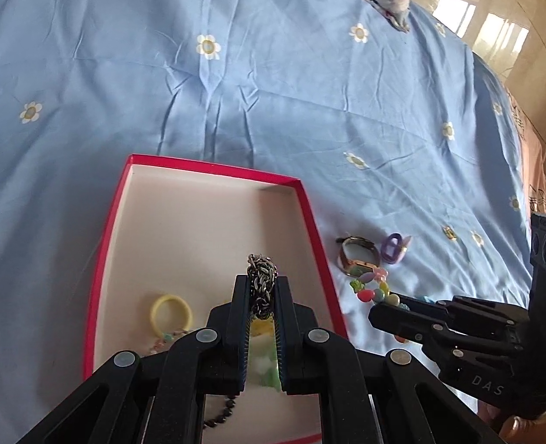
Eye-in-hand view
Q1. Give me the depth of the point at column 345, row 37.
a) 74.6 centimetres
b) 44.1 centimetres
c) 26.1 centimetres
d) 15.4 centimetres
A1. b

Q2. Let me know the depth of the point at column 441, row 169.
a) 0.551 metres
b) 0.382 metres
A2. a

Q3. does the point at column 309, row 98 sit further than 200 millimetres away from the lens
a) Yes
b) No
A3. a

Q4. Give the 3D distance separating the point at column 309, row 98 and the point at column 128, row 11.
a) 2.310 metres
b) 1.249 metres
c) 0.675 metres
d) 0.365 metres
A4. d

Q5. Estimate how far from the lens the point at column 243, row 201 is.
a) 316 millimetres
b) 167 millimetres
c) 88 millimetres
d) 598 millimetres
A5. a

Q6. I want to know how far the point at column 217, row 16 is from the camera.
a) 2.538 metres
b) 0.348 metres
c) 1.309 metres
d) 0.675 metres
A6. b

